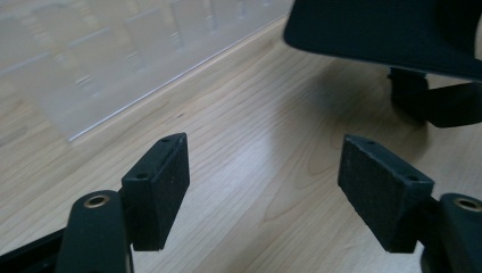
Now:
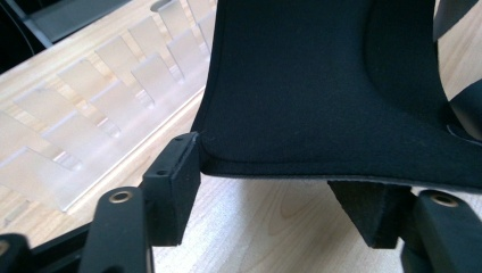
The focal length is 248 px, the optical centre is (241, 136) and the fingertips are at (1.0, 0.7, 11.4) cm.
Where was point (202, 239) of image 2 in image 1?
[225, 185]
